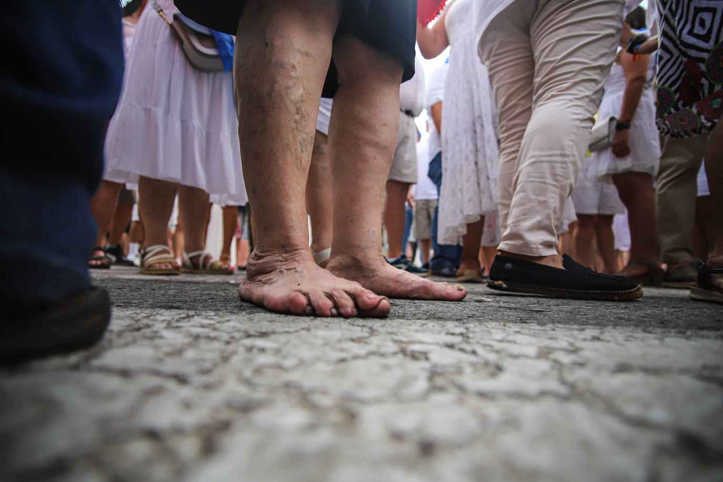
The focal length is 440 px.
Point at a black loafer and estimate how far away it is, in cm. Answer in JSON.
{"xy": [560, 280], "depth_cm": 67.6}
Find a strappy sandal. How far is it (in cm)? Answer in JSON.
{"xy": [204, 264], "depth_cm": 137.4}
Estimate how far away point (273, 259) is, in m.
0.51
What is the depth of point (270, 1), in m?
0.50
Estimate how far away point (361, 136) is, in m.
0.62
